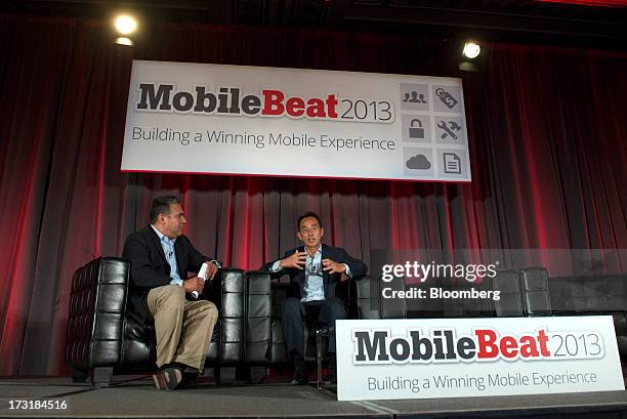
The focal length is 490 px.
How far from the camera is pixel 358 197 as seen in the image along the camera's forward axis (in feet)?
11.7

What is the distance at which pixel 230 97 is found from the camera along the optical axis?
3.39m

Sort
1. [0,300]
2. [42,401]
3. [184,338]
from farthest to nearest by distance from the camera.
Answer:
[0,300]
[184,338]
[42,401]

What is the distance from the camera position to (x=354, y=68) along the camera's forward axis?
149 inches

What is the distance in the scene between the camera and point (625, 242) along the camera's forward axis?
3709 mm

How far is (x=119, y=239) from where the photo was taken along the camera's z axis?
324 cm

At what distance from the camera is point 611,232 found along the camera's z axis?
377cm

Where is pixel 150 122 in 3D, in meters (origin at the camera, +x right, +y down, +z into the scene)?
(-1.08, -0.58, 3.25)

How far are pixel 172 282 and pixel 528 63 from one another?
344 centimetres

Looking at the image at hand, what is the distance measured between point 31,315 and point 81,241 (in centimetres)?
53

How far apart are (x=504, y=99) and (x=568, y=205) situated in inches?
37.8

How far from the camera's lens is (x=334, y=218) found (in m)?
3.48

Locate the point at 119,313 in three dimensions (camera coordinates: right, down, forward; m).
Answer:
(-0.80, 0.43, 2.01)

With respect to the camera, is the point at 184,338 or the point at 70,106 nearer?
the point at 184,338

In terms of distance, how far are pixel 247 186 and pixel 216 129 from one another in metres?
0.45

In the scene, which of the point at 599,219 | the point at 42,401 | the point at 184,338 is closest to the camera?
the point at 42,401

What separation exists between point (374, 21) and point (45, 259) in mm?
2773

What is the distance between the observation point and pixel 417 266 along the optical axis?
3.17m

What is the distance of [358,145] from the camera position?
3375 mm

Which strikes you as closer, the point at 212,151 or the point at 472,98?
the point at 212,151

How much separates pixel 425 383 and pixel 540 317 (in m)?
0.44

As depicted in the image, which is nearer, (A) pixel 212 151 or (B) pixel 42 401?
(B) pixel 42 401

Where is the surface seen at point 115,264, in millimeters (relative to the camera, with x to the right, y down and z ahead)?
(-820, 229, 2031)
